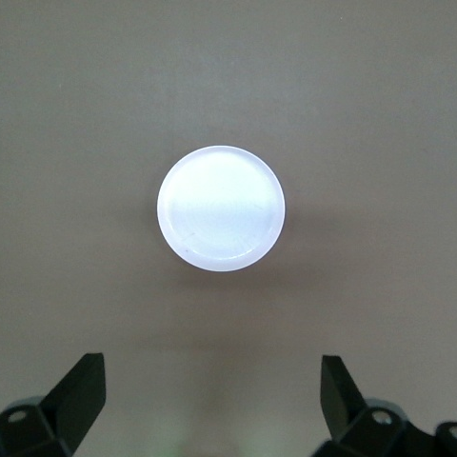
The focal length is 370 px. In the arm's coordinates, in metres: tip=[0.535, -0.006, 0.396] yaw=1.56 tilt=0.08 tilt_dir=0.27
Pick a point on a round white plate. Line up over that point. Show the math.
Round white plate: pixel (221, 207)
Spot straight below the gripper: (225, 219)
Offset right in the image: about -0.005 m
Offset up in the image: about 0.019 m
Image right, in the arm's axes = (cos(yaw), sin(yaw)) = (cos(1.56), sin(1.56)) = (0.011, 1.000)
Image up, in the arm's axes = (-sin(yaw), cos(yaw)) = (-1.000, 0.011)
Move = offset right * image right + offset up * image up = -0.005 * (0.011, 1.000) + 0.019 * (-1.000, 0.011) = (-0.019, -0.005) m
New position = tip + move = (0.535, -0.006) + (-0.019, -0.005) = (0.516, -0.011) m
Length of the move = sqrt((-0.019)^2 + (-0.005)^2) = 0.01965 m
Lined up before the move (within 0.02 m)? 0.01965 < 0.02, so yes
